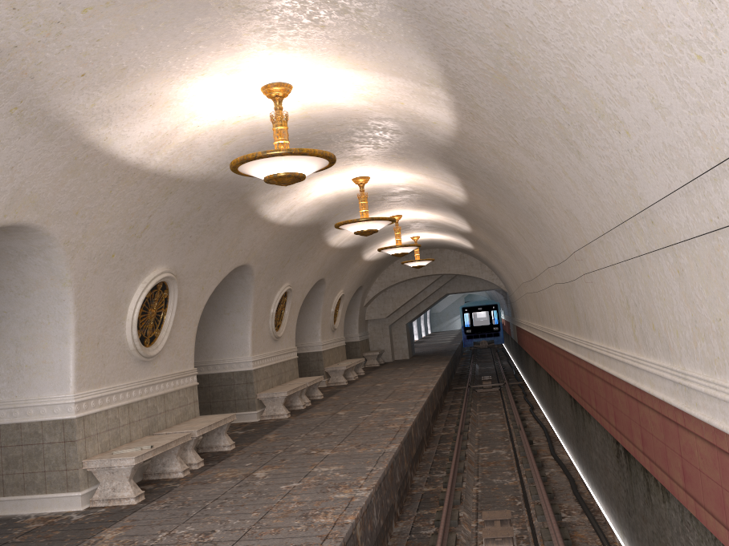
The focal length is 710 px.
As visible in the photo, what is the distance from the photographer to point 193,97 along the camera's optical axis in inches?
258

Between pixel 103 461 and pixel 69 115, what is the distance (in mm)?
3838

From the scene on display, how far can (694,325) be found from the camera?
12.7 feet

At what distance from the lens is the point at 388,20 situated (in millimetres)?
4851

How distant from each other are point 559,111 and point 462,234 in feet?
46.2

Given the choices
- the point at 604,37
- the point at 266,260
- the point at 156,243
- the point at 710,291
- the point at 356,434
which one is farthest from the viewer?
the point at 266,260

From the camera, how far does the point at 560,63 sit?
3732 millimetres

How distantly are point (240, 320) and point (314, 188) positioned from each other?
3.52 metres

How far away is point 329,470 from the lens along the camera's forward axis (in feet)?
27.5

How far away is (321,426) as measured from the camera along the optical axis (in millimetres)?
11946

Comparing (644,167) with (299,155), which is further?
(299,155)

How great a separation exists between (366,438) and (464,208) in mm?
4882

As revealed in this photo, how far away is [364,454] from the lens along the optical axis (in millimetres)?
9154

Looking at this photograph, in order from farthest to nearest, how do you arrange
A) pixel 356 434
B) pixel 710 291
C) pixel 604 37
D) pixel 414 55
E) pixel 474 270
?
pixel 474 270
pixel 356 434
pixel 414 55
pixel 710 291
pixel 604 37

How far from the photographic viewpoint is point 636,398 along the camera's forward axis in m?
5.82

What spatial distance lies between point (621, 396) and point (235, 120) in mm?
4700

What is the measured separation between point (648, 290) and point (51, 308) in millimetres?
5974

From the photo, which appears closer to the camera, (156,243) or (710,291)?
(710,291)

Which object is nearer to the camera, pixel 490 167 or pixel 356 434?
pixel 490 167

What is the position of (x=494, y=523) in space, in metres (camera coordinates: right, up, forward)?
(1.57, -3.04, 8.63)

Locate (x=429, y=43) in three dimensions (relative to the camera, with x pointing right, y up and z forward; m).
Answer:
(0.46, 1.60, 4.96)

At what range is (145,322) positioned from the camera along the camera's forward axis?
30.5 feet

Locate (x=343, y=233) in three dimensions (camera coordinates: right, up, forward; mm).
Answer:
(-482, 894, 16171)
